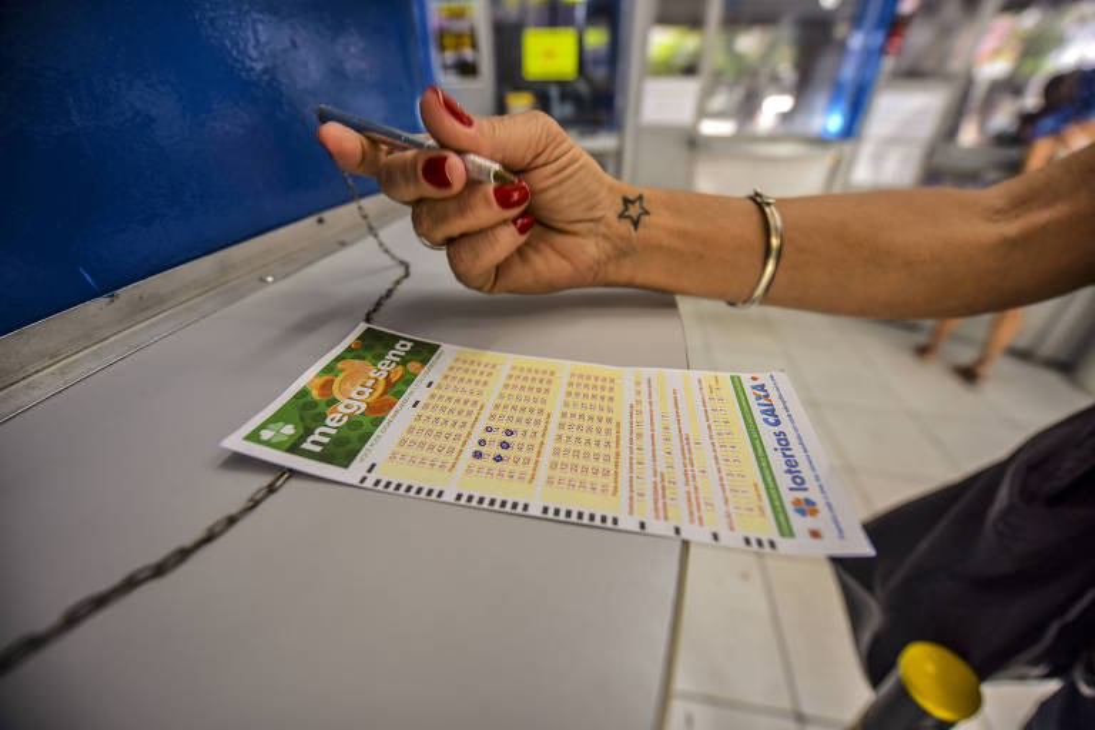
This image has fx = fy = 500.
What distance separates the lottery betting slip at pixel <563, 444> from the camera?
=> 15.6 centimetres
Is the point at <331, 496> nearer than 8 centimetres to the camera or not? Reply YES or NO.
=> NO
What's the camera's distance to the pen at pixel <417, 143>?
=> 19.8 centimetres
Determine whether the gold bracelet at pixel <772, 248> is located at a distance greater than 50 centimetres from the camera. Reply YES or NO.
=> NO
Tell me if the point at <516, 623> is farther away than the point at <194, 495>. Reply YES or NO.
=> NO
The point at <556, 240> is how far from the camera?
=> 24.6 centimetres
How far is it from the gold bracelet at pixel <772, 248> over to the lottery betting slip at pixel <563, 444>?
=> 15.9 centimetres
